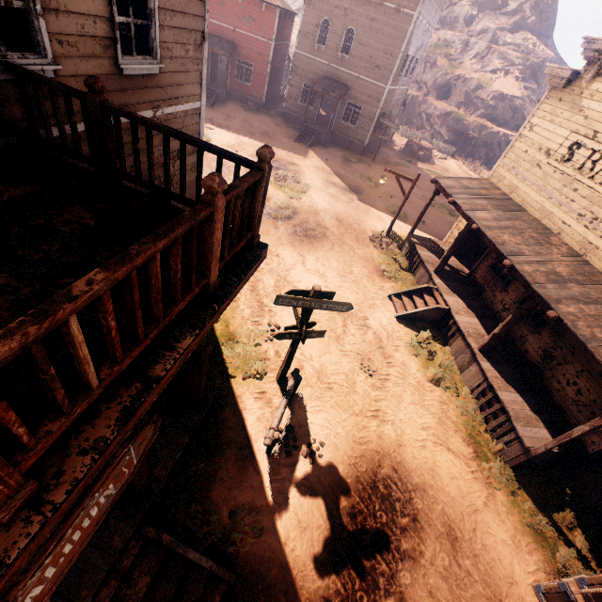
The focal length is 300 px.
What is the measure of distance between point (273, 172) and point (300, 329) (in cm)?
1450

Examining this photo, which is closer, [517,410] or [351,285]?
[517,410]

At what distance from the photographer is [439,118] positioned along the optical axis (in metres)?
35.9

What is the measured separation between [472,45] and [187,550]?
60.0 m

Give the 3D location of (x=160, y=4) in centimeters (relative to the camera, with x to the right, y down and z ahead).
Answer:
(-222, -469, 476)

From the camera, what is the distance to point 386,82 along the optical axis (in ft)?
71.6

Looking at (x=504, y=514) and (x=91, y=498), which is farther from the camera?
(x=504, y=514)

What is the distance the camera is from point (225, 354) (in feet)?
26.5

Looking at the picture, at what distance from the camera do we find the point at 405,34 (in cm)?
2002

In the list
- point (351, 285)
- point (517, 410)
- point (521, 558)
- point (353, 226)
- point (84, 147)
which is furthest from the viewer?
point (353, 226)

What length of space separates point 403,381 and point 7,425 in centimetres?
923

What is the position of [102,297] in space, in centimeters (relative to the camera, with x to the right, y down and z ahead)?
(-102, -2, 155)

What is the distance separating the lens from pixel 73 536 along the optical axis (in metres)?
1.96

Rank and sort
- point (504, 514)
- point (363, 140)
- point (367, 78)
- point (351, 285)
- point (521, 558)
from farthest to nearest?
point (363, 140)
point (367, 78)
point (351, 285)
point (504, 514)
point (521, 558)

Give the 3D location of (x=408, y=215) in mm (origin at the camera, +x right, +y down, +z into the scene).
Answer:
(6782, -5360, 18953)

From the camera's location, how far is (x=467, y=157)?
35.2 meters

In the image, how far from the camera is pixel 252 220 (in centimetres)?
339

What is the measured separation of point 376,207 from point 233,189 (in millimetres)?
17514

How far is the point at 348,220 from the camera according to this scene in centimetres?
1616

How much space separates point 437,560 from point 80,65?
1036cm

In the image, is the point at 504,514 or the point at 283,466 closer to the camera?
the point at 283,466

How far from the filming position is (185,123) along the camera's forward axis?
6520mm

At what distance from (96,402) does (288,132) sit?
26530 mm
